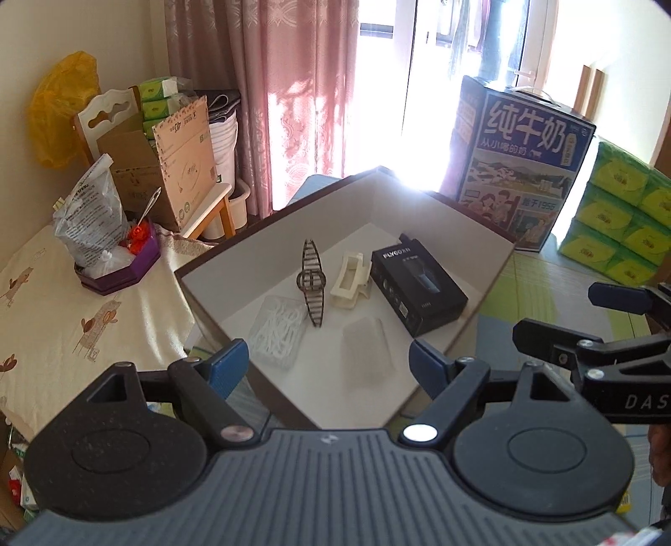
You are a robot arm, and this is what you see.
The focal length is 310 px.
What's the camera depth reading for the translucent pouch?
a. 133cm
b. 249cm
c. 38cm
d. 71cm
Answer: c
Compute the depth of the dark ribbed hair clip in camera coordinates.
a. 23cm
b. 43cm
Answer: b
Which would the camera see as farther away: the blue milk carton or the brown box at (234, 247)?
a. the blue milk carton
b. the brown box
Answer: a
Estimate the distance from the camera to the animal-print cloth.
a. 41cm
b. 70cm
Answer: b
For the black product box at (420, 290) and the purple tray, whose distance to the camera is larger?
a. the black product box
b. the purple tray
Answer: b
